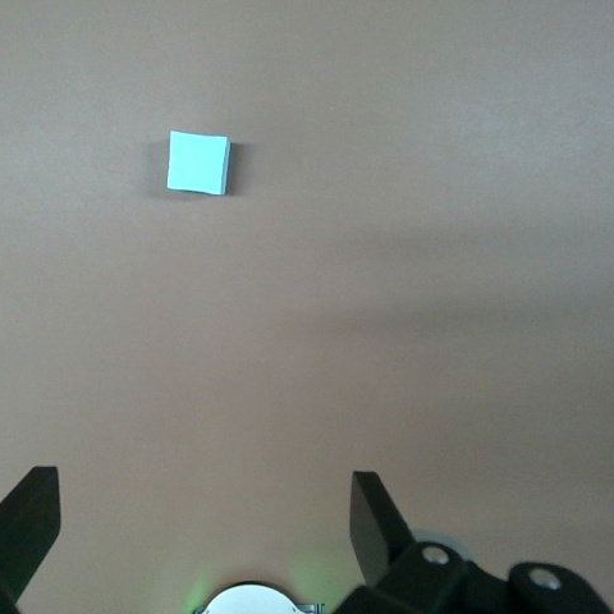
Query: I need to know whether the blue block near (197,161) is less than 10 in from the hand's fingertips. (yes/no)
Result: No
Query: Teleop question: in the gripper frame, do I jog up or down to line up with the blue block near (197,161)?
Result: Up
